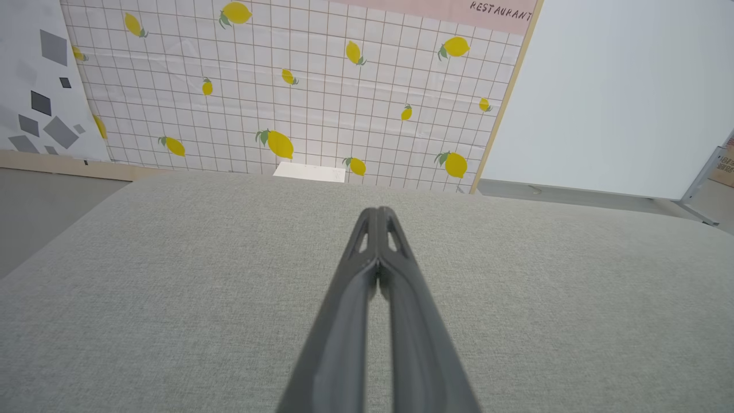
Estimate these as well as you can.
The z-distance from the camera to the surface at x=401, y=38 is 0.771 m.
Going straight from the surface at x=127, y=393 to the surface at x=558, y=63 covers 1.300 m.
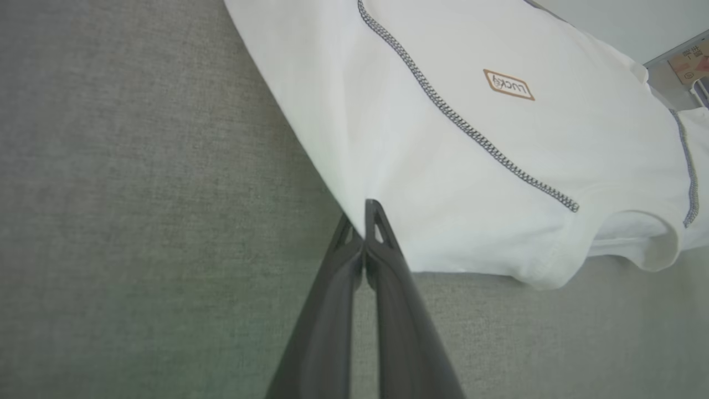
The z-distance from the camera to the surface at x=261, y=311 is 0.124 m.
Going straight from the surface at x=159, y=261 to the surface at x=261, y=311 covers 0.049 m.
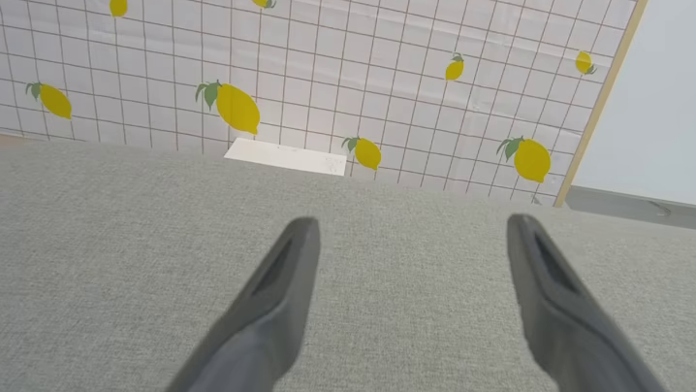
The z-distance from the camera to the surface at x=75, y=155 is 0.432 m.
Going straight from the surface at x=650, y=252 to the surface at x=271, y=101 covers 0.711 m.
